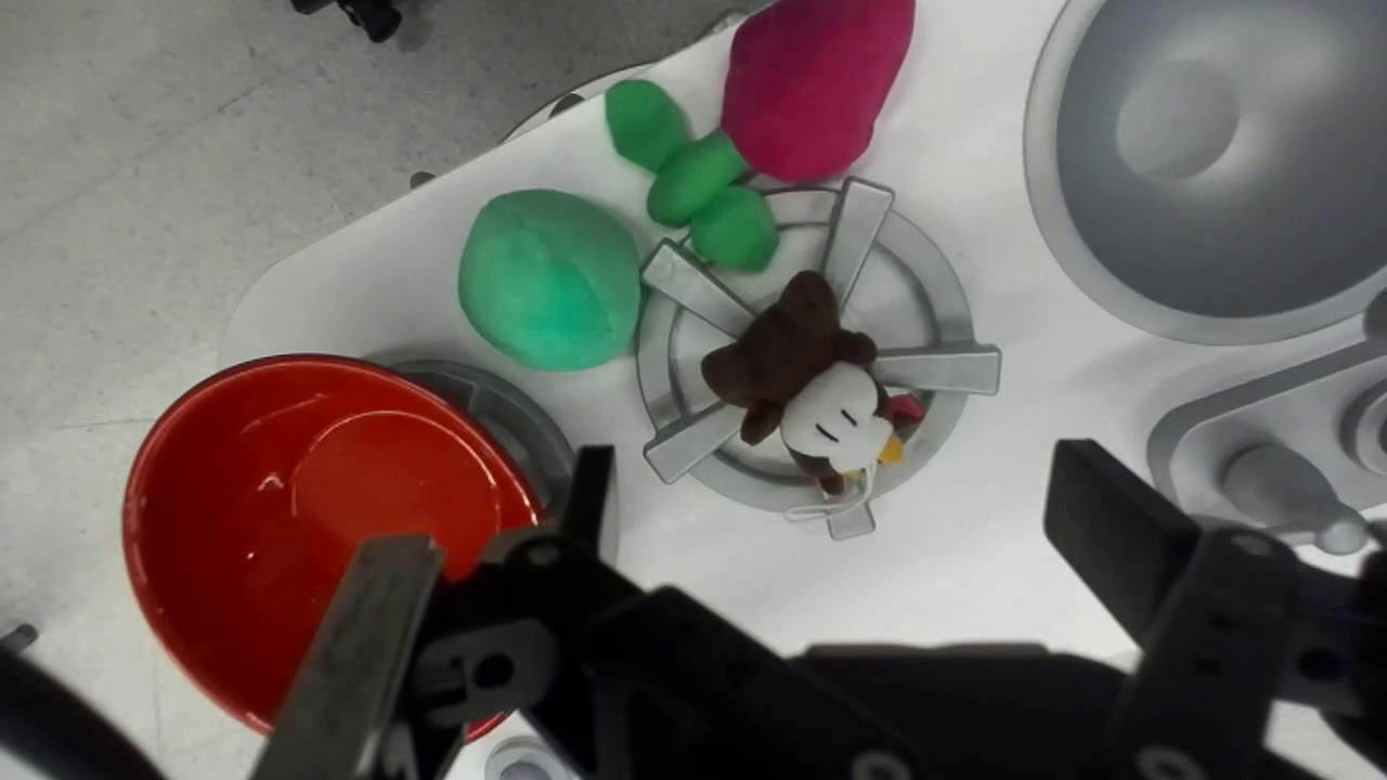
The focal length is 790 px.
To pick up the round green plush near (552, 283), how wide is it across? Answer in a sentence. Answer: The physical width of the round green plush near (552, 283) comes out to 6.6 cm.
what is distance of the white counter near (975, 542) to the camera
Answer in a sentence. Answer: The range from the camera to the white counter near (975, 542) is 34.3 cm.
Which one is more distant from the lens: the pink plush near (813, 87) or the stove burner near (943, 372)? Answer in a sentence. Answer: Between the pink plush near (813, 87) and the stove burner near (943, 372), the object deeper in the scene is the stove burner.
